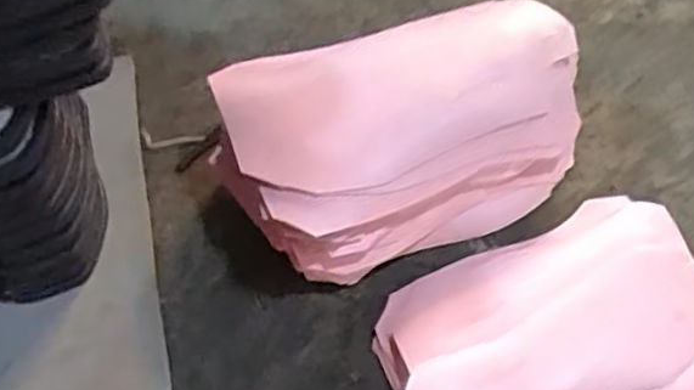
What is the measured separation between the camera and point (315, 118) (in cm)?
64.1

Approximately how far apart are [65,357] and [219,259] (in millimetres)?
145

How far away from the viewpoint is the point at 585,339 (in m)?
0.559

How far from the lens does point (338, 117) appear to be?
63.9 centimetres

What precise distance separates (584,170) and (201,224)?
1.137 feet

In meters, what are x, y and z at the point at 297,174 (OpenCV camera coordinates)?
(-0.038, -0.016, 0.606)

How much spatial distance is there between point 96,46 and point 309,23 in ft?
1.144

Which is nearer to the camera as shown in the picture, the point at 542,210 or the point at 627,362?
the point at 627,362

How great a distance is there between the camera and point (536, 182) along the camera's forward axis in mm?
676

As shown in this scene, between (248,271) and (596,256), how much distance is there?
0.291 meters

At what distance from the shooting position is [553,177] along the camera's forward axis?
2.231 ft

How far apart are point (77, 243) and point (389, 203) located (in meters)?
0.261

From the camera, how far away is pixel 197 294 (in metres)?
0.676

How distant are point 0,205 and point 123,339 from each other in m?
0.134

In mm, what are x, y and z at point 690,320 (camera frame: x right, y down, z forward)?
(256, 93, 560)

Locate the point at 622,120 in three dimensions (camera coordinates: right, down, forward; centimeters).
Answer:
(26.1, -7.0, 72.4)

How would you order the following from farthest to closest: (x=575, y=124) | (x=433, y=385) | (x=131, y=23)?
1. (x=131, y=23)
2. (x=575, y=124)
3. (x=433, y=385)

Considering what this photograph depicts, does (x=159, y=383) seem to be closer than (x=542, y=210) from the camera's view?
Yes

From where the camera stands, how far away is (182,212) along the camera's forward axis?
0.717 meters

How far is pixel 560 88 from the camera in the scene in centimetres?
65.0

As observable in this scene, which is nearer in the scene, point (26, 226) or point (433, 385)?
point (433, 385)

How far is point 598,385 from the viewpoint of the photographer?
1.775 feet

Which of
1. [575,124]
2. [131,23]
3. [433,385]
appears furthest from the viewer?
[131,23]
